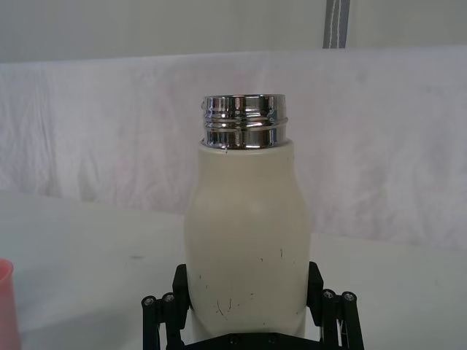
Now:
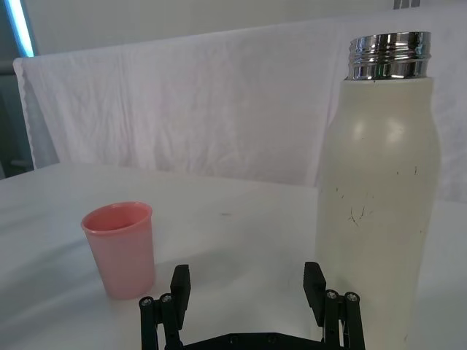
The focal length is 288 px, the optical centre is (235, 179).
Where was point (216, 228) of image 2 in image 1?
[122, 277]
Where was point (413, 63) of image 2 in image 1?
[267, 131]
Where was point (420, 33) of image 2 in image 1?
[270, 98]
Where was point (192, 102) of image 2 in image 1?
[119, 128]
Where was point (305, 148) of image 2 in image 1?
hidden
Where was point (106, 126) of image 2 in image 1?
[24, 148]
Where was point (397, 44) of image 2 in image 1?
[247, 109]
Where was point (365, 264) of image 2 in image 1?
out of view
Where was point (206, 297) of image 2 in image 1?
out of view
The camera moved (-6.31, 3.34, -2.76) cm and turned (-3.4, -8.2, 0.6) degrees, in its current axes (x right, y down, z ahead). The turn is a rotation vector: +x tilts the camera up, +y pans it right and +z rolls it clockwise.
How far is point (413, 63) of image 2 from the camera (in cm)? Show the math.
Same point in image 1: (267, 131)
Lens distortion: small
Corrected for the turn = (267, 131) rotated by (3.4, 8.2, -0.6) degrees = (310, 111)
Shift in x = 310 - 413 = -103 px
Pixels from centre = 310 - 235 = 75 px
Depth = (focal length × move right - pixels from centre × move ahead) / shift = (288 × (-6.31) - 75 × (-2.76)) / (-103) = (-1817.28 - (-207)) / (-103) = -1610.28 / (-103) = 15.6 cm
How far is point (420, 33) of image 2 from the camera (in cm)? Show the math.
Same point in image 1: (270, 98)
Lens distortion: small
Corrected for the turn = (270, 98) rotated by (3.4, 8.2, -0.6) degrees = (313, 76)
Shift in x = 313 - 420 = -107 px
Pixels from centre = 313 - 235 = 78 px
Depth = (focal length × move right - pixels from centre × move ahead) / shift = (288 × (-6.31) - 78 × (-2.76)) / (-107) = (-1817.28 - (-215.28)) / (-107) = -1602 / (-107) = 15.0 cm
